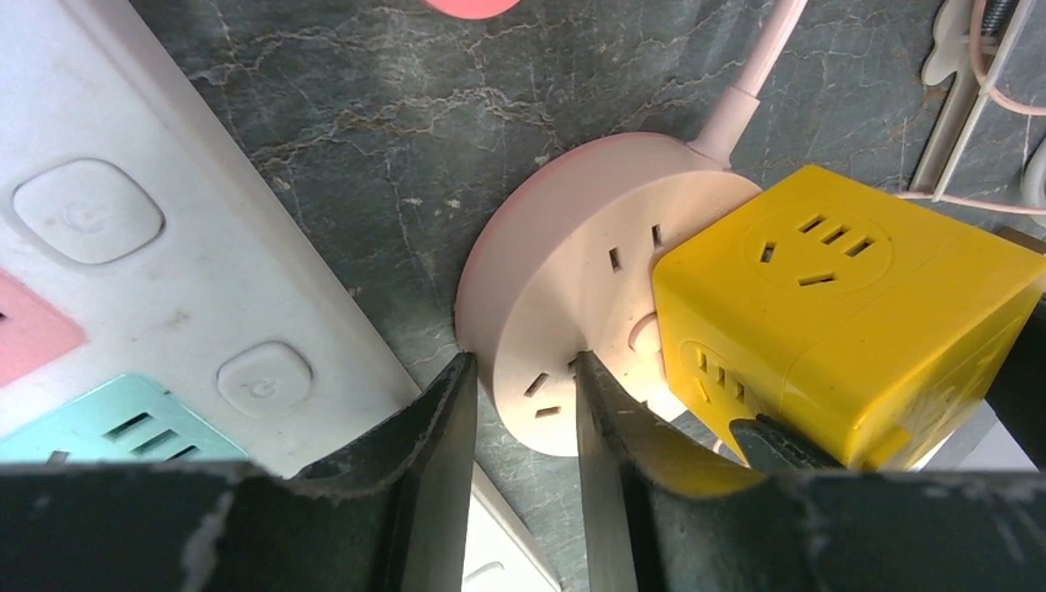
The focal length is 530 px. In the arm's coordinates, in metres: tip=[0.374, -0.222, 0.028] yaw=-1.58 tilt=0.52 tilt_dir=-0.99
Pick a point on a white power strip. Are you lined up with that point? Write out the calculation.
White power strip: at (183, 321)
Going straight down, the gripper lands at: (525, 364)
Offset right in the image ~ -0.069 m
Offset up in the image ~ 0.044 m
Image right, in the arm's axes = (cos(yaw), sin(yaw)) = (cos(-1.58), sin(-1.58)) = (-0.009, -1.000)
Image up, in the arm's axes = (-sin(yaw), cos(yaw)) = (1.000, -0.009)
Move = offset right * image right + offset up * image up = -0.069 * (-0.009, -1.000) + 0.044 * (1.000, -0.009) = (0.045, 0.069) m
Target = tip + move = (0.374, -0.222) + (0.045, 0.069) = (0.419, -0.153) m
Length of the move = sqrt(0.045**2 + 0.069**2) = 0.082 m
Lined up (within 0.02 m)? 0.082 >= 0.02, so no
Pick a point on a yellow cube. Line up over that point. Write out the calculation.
Yellow cube: at (844, 302)
Going straight down, the gripper lands at: (525, 364)
Offset right in the image ~ 0.054 m
Offset up in the image ~ 0.034 m
Image right, in the arm's axes = (cos(yaw), sin(yaw)) = (cos(-1.58), sin(-1.58)) = (-0.009, -1.000)
Image up, in the arm's axes = (-sin(yaw), cos(yaw)) = (1.000, -0.009)
Move = offset right * image right + offset up * image up = 0.054 * (-0.009, -1.000) + 0.034 * (1.000, -0.009) = (0.034, -0.054) m
Target = tip + move = (0.374, -0.222) + (0.034, -0.054) = (0.408, -0.276) m
Length of the move = sqrt(0.034**2 + (-0.054)**2) = 0.064 m
Lined up to begin with (within 0.02 m)? 0.064 >= 0.02, so no
